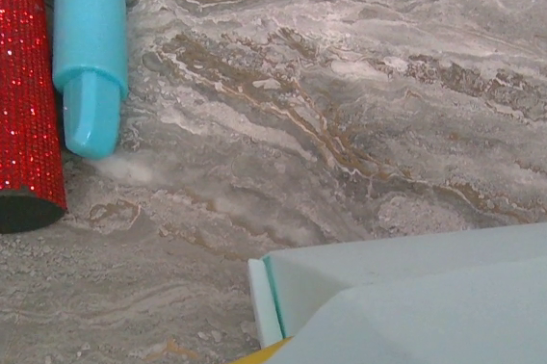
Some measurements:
**Question:** Suppose two grippers wait at opposite side edges of the image. Which one, right or left, has the shorter reach to the red tube at (29, 93)?
**Answer:** Left.

**Question:** Which of the image's two halves, right or left, should you print if you want the blue tube at (91, 74) out of the print?
**Answer:** Right.

